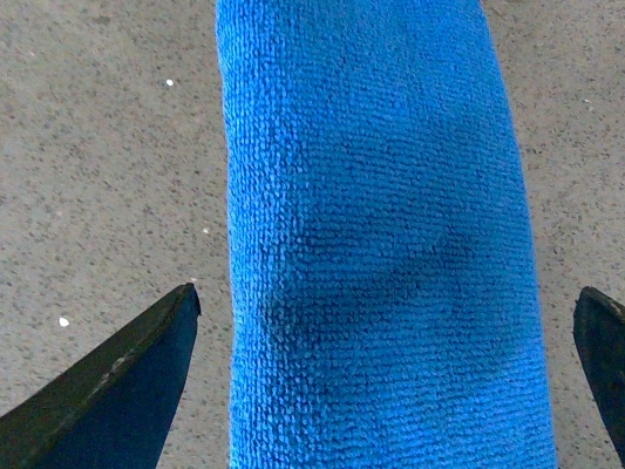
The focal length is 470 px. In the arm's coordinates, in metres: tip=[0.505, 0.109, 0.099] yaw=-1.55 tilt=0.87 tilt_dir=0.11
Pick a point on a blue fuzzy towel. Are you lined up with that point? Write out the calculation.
Blue fuzzy towel: pixel (369, 223)
Going straight down, the gripper lands at: (381, 317)
Offset right in the image ~ -0.003 m
Offset up in the image ~ 0.025 m
Image right, in the arm's axes = (cos(yaw), sin(yaw)) = (cos(-1.55), sin(-1.55)) = (0.021, -1.000)
Image up, in the arm's axes = (-sin(yaw), cos(yaw)) = (1.000, 0.021)
Move = offset right * image right + offset up * image up = -0.003 * (0.021, -1.000) + 0.025 * (1.000, 0.021) = (0.025, 0.004) m
New position = tip + move = (0.505, 0.109) + (0.025, 0.004) = (0.530, 0.113) m
Length of the move = sqrt(0.025**2 + 0.004**2) = 0.025 m
Lined up (within 0.02 m)? 0.025 >= 0.02, so no
